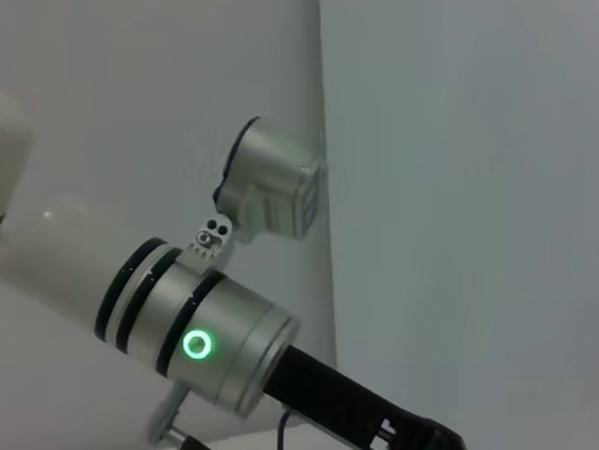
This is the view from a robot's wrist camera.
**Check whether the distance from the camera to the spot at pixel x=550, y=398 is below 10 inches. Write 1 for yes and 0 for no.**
0

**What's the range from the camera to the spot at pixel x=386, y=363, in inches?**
33.9 inches

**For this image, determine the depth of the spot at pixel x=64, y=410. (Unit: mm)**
806 millimeters

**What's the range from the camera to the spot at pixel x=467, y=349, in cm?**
75.3 centimeters

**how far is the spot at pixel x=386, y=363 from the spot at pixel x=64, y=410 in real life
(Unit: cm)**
30.5 centimeters

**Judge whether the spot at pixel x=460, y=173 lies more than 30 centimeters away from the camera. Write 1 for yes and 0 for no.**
1

